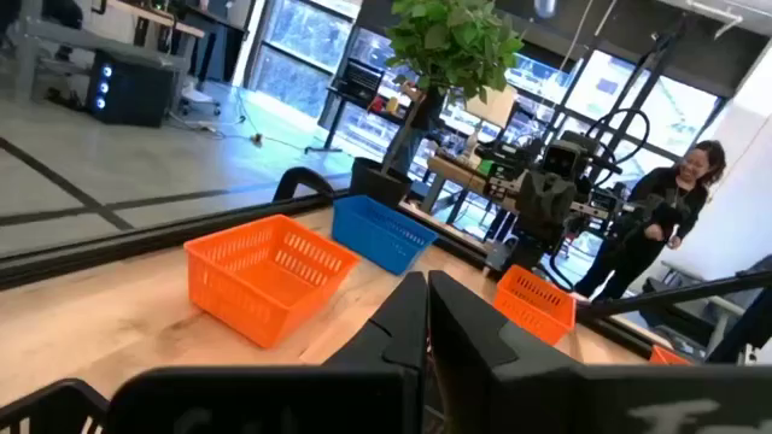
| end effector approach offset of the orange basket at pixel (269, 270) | 299 millimetres |
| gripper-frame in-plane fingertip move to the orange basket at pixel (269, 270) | left 147 millimetres, then down 148 millimetres |
